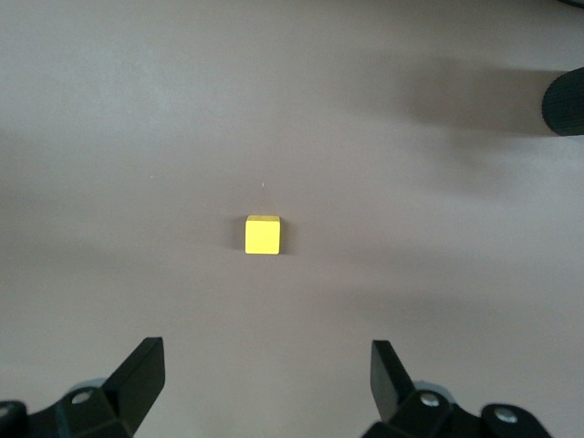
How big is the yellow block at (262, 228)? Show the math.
Physical size: about 5.7 cm
Edges: (262, 215), (262, 254)
Size in pixels = 254 - 215 = 39 px
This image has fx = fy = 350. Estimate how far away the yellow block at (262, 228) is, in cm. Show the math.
Distance = focal length * physical size / size in pixels = 350 * 5.7 / 39 = 51.2 cm
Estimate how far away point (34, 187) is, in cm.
54.9
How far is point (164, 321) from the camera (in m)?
0.592
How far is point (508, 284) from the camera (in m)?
0.585
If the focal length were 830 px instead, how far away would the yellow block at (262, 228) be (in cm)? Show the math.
Distance = focal length * physical size / size in pixels = 830 * 5.7 / 39 = 121.3 cm
